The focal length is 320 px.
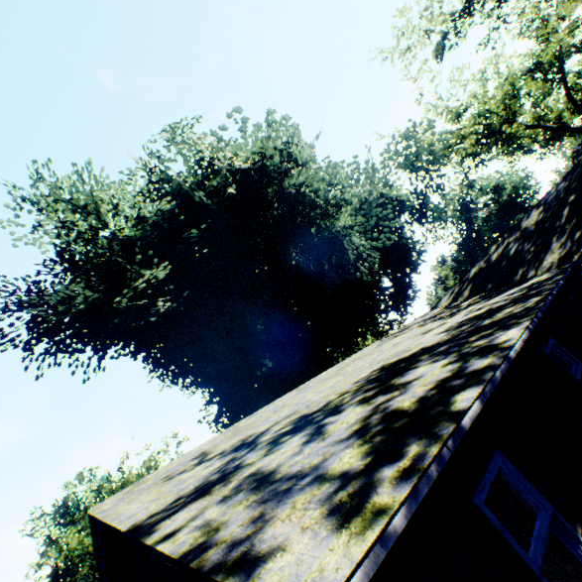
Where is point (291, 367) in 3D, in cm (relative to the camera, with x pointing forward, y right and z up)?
(2163, 2, -521)

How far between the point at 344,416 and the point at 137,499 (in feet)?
12.0

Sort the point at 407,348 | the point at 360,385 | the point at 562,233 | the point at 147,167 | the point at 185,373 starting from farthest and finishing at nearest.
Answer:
the point at 185,373
the point at 147,167
the point at 562,233
the point at 407,348
the point at 360,385

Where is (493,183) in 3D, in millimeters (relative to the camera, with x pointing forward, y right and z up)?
(76995, 49595, 26213)

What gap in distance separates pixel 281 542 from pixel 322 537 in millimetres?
302

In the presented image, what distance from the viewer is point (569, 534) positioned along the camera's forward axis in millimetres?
3679

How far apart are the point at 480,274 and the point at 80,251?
18.8 m

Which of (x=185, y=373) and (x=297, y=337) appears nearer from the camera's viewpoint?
(x=297, y=337)

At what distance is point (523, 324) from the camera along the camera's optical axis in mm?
4126

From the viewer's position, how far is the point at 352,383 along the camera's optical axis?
600 centimetres

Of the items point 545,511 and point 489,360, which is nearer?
point 489,360

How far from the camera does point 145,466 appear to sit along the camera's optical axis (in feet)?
117

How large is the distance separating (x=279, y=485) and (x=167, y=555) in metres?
0.97

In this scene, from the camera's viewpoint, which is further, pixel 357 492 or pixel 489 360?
pixel 489 360

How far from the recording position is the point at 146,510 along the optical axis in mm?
4031

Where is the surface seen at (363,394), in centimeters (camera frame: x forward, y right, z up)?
(461, 106, -151)

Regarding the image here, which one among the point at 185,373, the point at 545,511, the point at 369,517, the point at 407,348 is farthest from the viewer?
the point at 185,373

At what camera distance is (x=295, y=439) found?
3909 millimetres

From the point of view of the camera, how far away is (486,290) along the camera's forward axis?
11.7 meters

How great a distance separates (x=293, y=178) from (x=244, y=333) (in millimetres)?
10866

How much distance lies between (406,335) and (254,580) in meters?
9.20

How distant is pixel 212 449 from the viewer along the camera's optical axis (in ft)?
20.2

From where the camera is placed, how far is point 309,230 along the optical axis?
55.9 ft
